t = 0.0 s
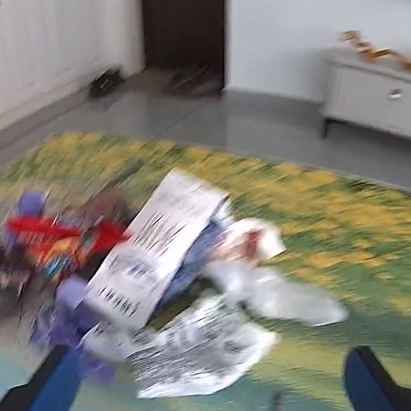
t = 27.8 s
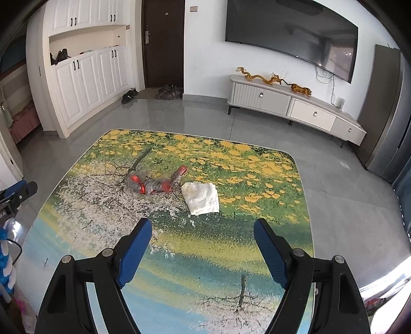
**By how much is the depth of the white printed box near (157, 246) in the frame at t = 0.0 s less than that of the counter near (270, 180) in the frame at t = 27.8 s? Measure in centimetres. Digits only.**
5.0

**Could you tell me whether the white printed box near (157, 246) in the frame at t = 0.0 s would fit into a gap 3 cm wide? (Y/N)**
N

